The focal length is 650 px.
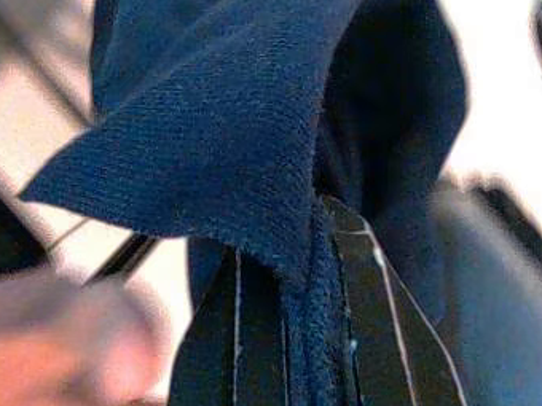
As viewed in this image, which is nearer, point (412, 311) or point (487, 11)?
point (412, 311)

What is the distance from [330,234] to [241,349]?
0.02 meters

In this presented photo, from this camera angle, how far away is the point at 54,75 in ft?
2.41

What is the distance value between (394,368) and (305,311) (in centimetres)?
1.2

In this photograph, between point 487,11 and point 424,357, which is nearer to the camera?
point 424,357

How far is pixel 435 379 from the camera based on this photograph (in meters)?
0.07

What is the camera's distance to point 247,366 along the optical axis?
0.230ft

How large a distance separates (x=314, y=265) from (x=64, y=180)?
0.04m

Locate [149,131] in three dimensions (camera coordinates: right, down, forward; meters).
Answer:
(-0.016, -0.010, 0.087)

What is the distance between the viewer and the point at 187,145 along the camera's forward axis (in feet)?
0.28

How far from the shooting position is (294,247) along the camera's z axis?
0.257ft

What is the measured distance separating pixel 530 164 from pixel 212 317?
2.271 feet

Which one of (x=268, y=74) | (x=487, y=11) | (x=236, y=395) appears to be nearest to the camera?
(x=236, y=395)

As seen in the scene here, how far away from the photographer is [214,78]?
0.297ft

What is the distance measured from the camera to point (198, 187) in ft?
0.27

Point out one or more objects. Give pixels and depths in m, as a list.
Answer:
- dark blue cloth (265, 110): 0.088 m

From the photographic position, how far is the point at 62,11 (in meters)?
0.70

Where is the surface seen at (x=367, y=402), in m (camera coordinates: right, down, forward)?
(0.009, 0.019, 0.066)
